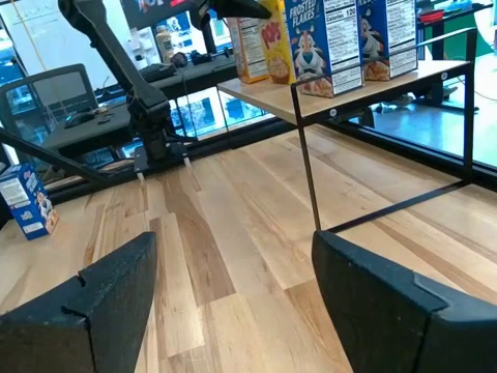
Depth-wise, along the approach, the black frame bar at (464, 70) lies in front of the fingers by 279mm.
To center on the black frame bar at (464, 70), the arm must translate right.
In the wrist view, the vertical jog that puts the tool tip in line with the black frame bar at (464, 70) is 47mm up.
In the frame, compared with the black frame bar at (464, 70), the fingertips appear lower.
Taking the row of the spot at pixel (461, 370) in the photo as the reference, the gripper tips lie above it.
